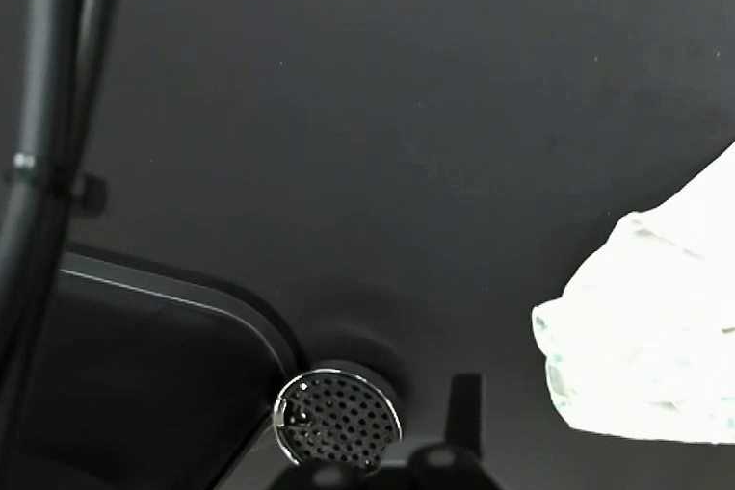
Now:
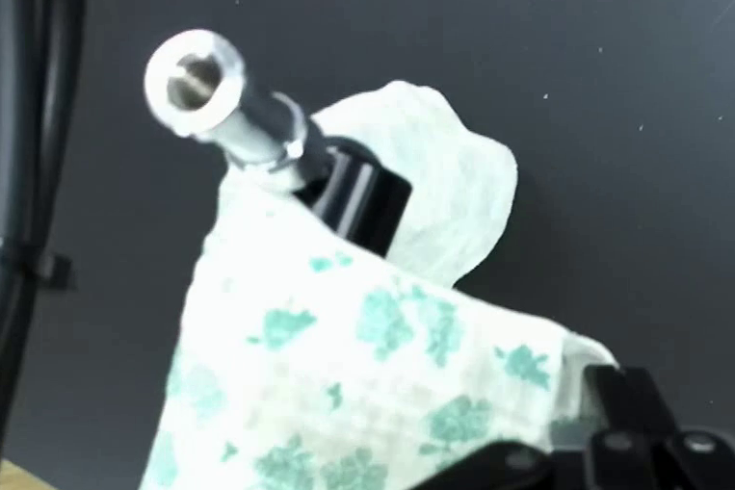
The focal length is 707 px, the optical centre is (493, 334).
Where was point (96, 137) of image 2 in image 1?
[502, 329]
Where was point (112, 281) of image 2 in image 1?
[521, 426]
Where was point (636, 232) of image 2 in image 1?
out of view
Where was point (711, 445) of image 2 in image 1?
on the gripper
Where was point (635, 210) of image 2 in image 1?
out of view
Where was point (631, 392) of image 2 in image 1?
on the gripper
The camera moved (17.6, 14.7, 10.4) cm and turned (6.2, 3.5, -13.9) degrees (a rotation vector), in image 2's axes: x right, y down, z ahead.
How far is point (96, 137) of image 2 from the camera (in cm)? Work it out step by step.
Same point in image 1: (502, 329)
Lens distortion: small
Without the rotation = (502, 329) rotated by (-6.2, -3.5, 13.9) degrees = (451, 402)
Disparity in x = 451 - 96 = 355 px
Pixels from centre = 451 - 493 = -42 px
Depth = (focal length * move right - pixels from centre * move ahead) / disparity = (707 * 17.6 - (-42) * 10.4) / 355 = (12443.2 - (-436.8)) / 355 = 12880 / 355 = 36.3 cm
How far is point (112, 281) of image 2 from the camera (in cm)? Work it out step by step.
Same point in image 1: (521, 426)
Lens distortion: small
Without the rotation = (521, 426) rotated by (-6.2, -3.5, 13.9) degrees = (446, 503)
Disparity in x = 446 - 112 = 334 px
Pixels from centre = 446 - 493 = -47 px
Depth = (focal length * move right - pixels from centre * move ahead) / disparity = (707 * 17.6 - (-47) * 10.4) / 334 = (12443.2 - (-488.8)) / 334 = 12932 / 334 = 38.7 cm
